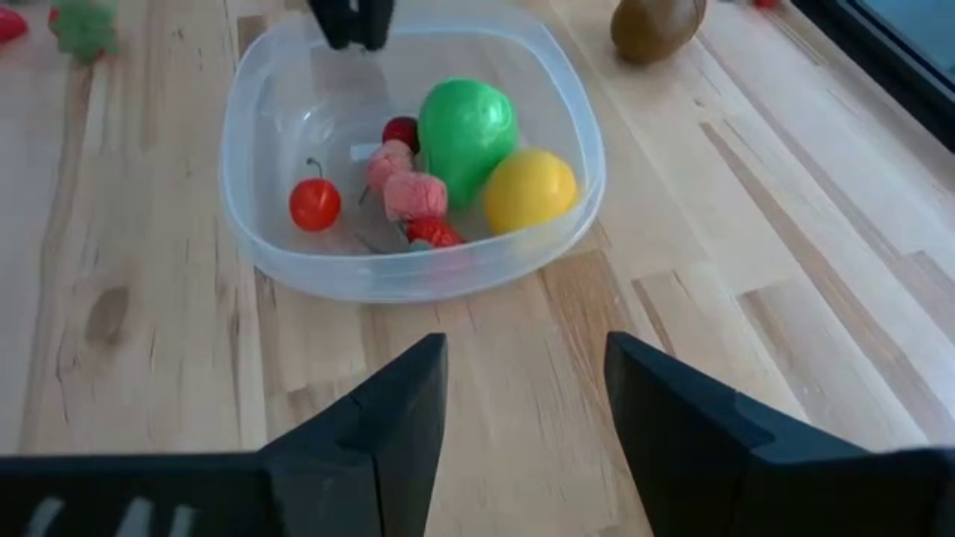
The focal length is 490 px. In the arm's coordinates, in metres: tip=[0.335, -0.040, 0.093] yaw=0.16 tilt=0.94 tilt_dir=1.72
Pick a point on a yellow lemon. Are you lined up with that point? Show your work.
Yellow lemon: at (531, 185)
Spot straight below the gripper: (509, 457)
Error right in the image ≈ 0.009 m
Error up in the image ≈ 0.106 m
Image right, in the arm's axes = (cos(yaw), sin(yaw)) = (cos(0.16), sin(0.16)) = (0.987, 0.159)
Image up, in the arm's axes = (-sin(yaw), cos(yaw)) = (-0.159, 0.987)
Move = error right × image right + error up × image up = 0.009 × (0.987, 0.159) + 0.106 × (-0.159, 0.987) = (-0.008, 0.106) m
Goal = tip + move = (0.335, -0.040) + (-0.008, 0.106) = (0.327, 0.066) m
Distance to move = √((-0.008)² + 0.106²) = 0.106 m
Lined up (within 0.02 m)? 0.106 ≥ 0.02, so no
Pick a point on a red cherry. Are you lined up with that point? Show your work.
Red cherry: at (403, 126)
Spot straight below the gripper: (509, 457)
Error right in the image ≈ -0.054 m
Error up in the image ≈ 0.153 m
Image right, in the arm's axes = (cos(yaw), sin(yaw)) = (cos(0.16), sin(0.16)) = (0.987, 0.159)
Image up, in the arm's axes = (-sin(yaw), cos(yaw)) = (-0.159, 0.987)
Move = error right × image right + error up × image up = -0.054 × (0.987, 0.159) + 0.153 × (-0.159, 0.987) = (-0.078, 0.142) m
Goal = tip + move = (0.335, -0.040) + (-0.078, 0.142) = (0.257, 0.102) m
Distance to move = √((-0.078)² + 0.142²) = 0.162 m
Lined up (within 0.02 m)? 0.162 ≥ 0.02, so no
